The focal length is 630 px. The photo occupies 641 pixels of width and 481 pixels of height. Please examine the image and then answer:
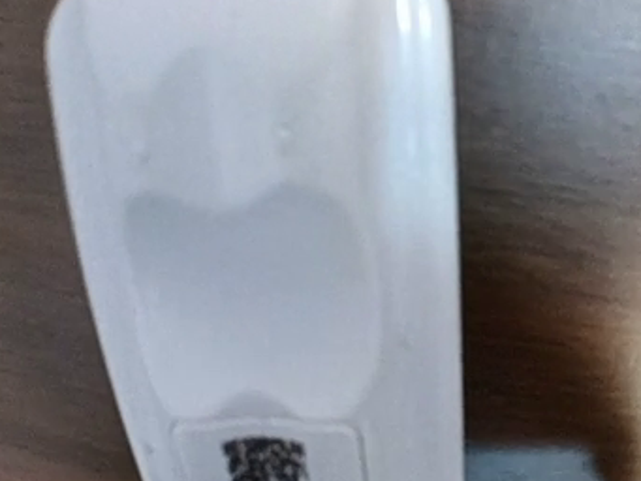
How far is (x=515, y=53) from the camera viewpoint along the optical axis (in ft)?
0.253

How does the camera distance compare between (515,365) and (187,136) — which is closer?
(187,136)

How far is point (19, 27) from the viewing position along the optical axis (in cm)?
8.7

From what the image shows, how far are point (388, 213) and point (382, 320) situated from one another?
0.041 ft

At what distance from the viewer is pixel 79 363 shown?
0.344ft

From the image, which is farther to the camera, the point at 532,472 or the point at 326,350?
the point at 532,472

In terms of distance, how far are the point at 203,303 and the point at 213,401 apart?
1.3cm

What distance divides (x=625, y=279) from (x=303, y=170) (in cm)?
5.0

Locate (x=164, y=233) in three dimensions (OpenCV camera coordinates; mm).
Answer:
(-19, -1, 74)

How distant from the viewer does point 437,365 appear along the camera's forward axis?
0.074 meters

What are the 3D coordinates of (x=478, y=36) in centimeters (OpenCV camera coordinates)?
(2.0, -2.7, 7.8)

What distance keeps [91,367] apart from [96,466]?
23mm

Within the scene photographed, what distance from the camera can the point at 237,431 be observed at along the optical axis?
0.078 m

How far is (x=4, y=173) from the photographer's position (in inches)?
3.75

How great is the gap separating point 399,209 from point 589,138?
3.1 cm

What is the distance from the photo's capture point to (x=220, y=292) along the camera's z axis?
74mm

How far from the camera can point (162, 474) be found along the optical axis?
8.3 centimetres

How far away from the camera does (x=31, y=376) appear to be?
0.354 feet

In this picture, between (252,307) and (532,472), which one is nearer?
(252,307)

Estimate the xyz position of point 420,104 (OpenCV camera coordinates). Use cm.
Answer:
(1.1, -1.5, 6.7)
